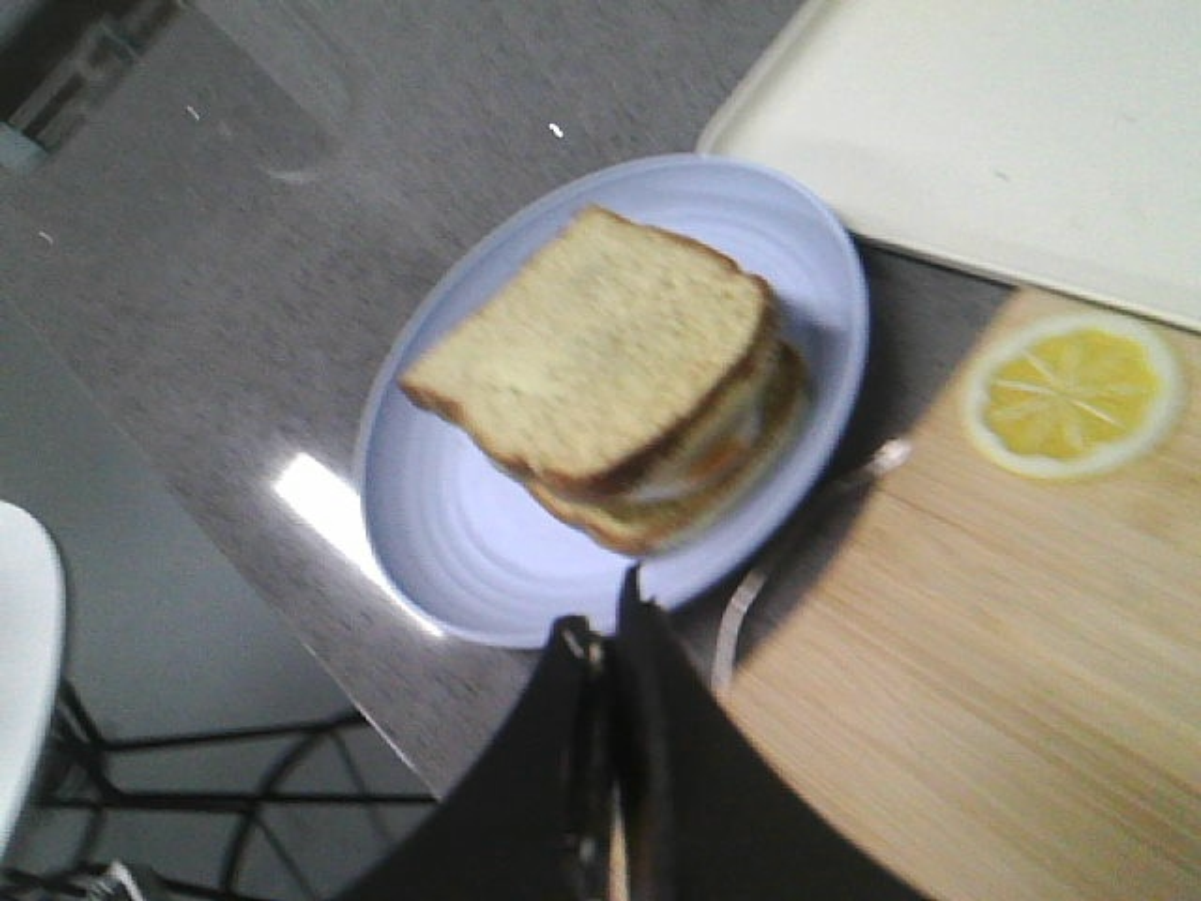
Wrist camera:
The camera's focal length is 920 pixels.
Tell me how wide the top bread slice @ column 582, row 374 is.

4 inches.

